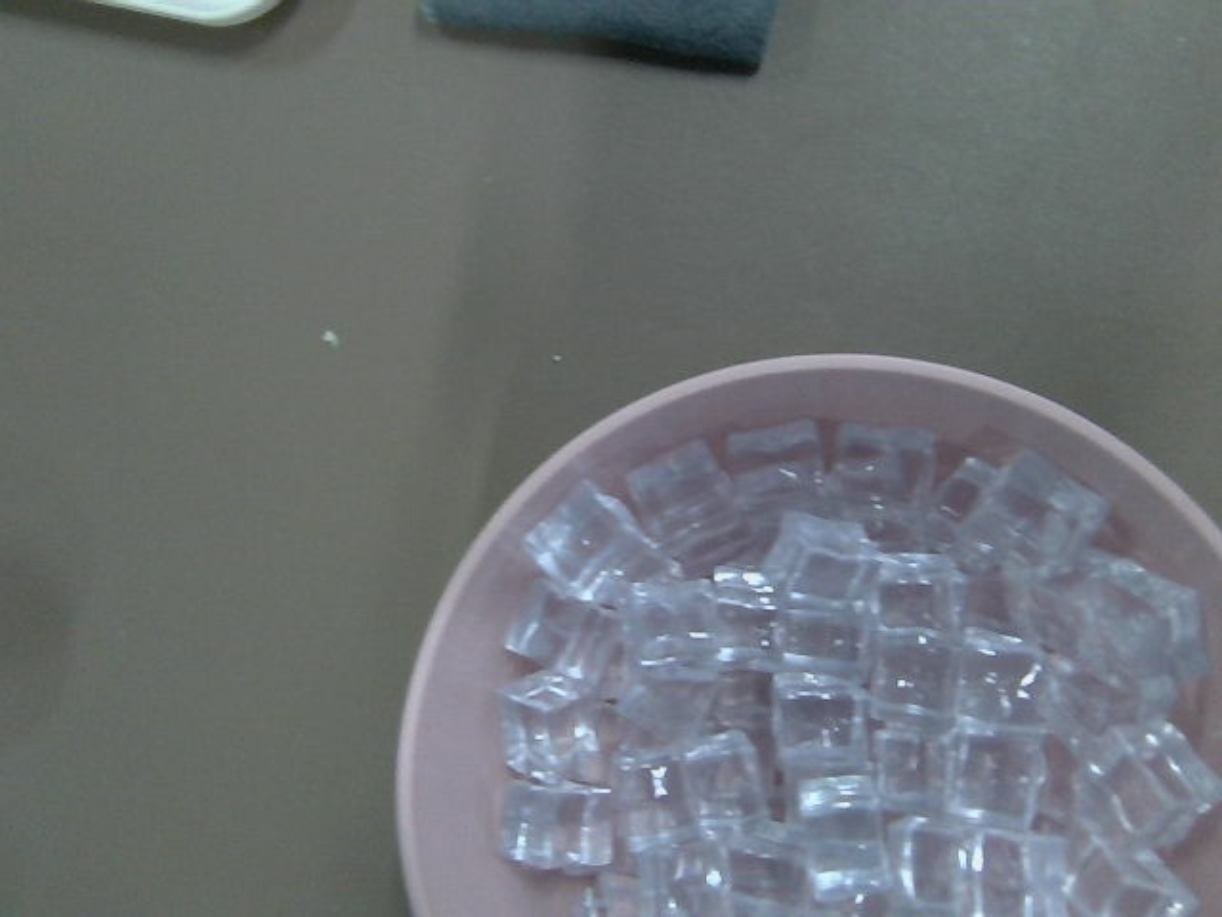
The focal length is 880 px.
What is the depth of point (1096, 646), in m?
0.221
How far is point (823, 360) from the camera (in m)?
0.215
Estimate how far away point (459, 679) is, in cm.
22.2
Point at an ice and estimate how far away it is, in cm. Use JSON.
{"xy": [554, 826], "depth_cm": 24.6}
